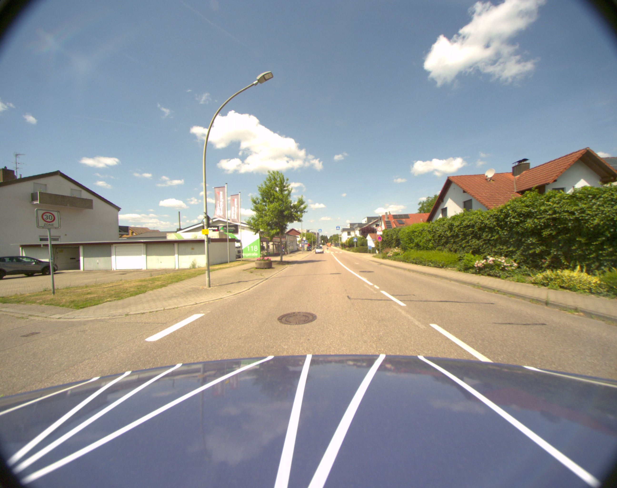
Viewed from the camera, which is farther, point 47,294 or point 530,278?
point 47,294

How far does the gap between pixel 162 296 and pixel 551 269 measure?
13.8m

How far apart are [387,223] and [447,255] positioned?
35.5 m

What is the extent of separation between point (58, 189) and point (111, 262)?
48.0ft

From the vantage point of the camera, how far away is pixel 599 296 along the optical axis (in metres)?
5.61

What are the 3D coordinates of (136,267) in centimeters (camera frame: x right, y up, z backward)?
(-1448, -175, -1811)

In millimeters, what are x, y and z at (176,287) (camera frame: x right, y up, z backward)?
(-5820, -1779, -9445)

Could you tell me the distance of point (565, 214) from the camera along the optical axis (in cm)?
655

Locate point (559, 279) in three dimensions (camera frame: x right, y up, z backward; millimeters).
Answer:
(7462, -991, -6463)

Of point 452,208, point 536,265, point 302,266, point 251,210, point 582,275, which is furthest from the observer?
point 452,208

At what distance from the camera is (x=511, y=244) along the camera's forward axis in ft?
28.2

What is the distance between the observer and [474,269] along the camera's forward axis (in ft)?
33.5

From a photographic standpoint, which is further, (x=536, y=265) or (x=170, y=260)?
(x=170, y=260)

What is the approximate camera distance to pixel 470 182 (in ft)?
64.3

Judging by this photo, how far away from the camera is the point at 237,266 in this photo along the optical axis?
1734 cm

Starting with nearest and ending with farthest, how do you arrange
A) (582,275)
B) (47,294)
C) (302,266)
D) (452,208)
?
1. (582,275)
2. (47,294)
3. (302,266)
4. (452,208)

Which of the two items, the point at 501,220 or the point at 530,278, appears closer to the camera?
the point at 530,278

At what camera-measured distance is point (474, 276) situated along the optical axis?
987cm

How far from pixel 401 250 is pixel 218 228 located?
2537 cm

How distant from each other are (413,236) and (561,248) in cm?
1074

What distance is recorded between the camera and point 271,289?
8809 mm

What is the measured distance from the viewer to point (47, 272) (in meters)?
16.6

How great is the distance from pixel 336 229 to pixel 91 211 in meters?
39.6
